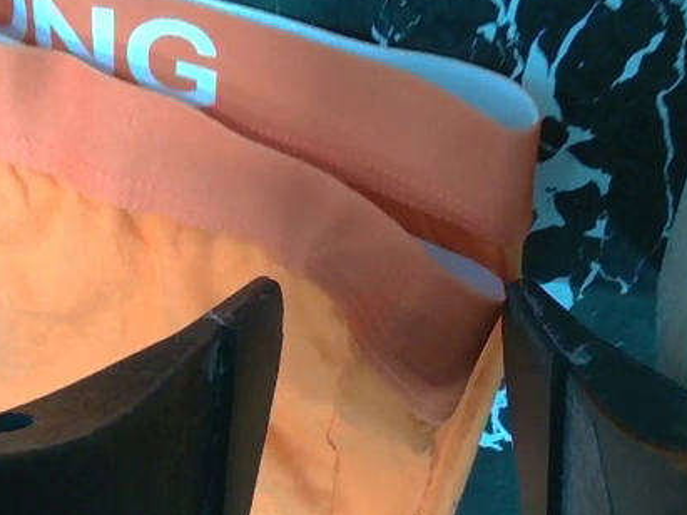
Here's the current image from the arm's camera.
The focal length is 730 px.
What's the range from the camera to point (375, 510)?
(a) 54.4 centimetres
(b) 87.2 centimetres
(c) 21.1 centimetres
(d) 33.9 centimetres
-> (c) 21.1 centimetres
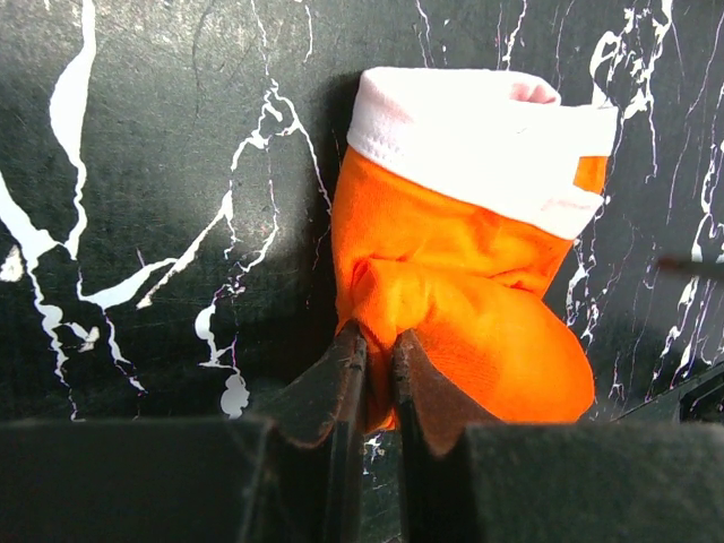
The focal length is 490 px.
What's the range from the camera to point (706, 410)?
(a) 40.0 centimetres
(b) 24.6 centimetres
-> (a) 40.0 centimetres
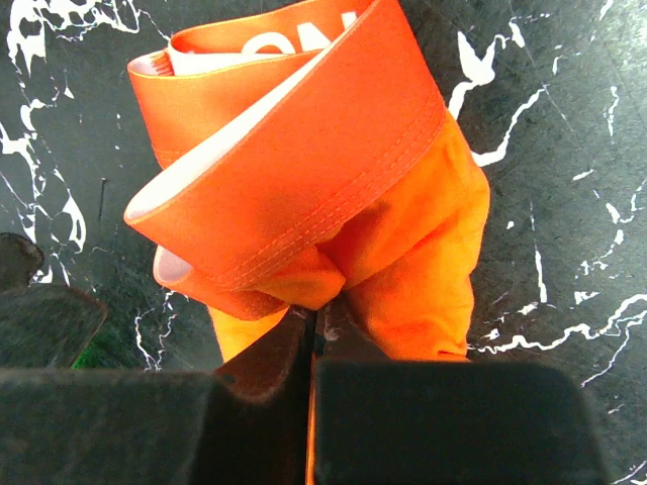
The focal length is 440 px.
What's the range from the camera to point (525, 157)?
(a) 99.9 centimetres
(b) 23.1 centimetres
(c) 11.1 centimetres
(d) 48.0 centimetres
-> (c) 11.1 centimetres
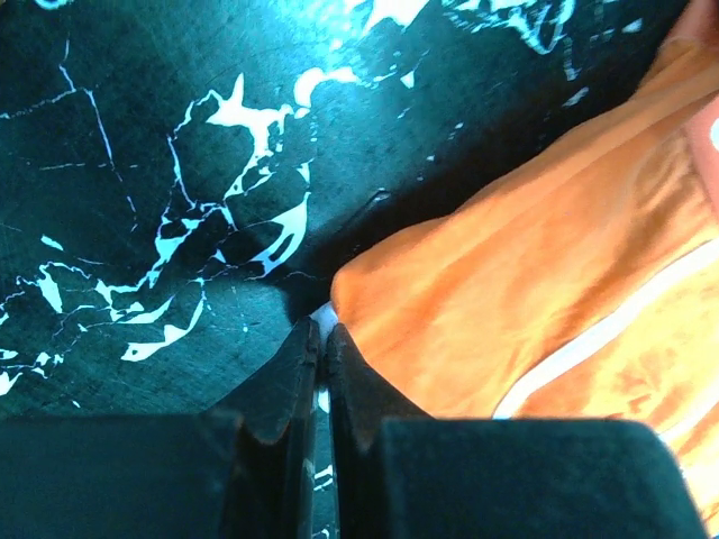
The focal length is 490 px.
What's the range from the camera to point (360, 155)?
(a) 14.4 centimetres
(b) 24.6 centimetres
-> (a) 14.4 centimetres
